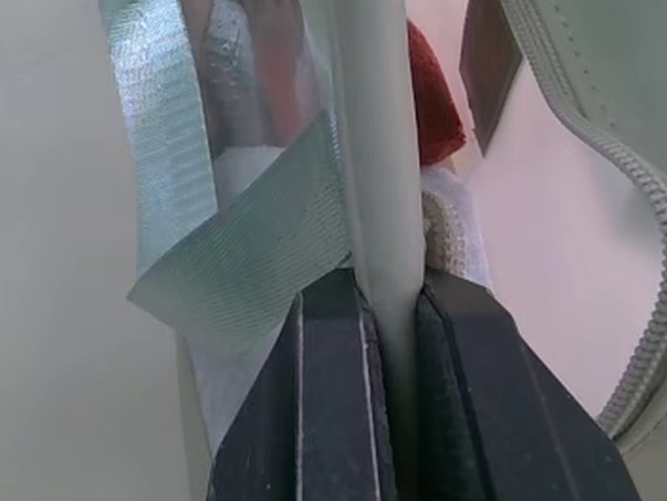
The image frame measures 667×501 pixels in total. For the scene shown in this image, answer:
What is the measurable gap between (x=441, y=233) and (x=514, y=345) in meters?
0.022

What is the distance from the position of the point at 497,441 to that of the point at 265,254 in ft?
0.197

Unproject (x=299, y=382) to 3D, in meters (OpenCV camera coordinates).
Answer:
(-0.003, 0.012, 0.069)

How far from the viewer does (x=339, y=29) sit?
0.087 metres

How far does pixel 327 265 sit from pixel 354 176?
0.70 inches

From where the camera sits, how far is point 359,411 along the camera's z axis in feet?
0.216

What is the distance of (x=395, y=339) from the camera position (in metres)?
0.082

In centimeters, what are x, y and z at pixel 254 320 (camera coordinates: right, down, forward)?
(-1.4, 1.2, 13.0)

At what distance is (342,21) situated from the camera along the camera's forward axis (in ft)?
0.286

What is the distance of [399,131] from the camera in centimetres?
8.6

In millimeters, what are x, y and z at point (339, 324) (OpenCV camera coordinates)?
(1, 7, 75)

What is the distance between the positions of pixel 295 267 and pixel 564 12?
0.054 m

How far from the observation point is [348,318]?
0.252 ft

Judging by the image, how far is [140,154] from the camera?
171 mm

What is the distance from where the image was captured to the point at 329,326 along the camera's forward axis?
7.5 centimetres

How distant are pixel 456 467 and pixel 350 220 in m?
0.032

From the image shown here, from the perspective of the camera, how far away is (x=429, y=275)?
0.283 ft

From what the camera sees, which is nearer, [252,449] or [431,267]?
[252,449]
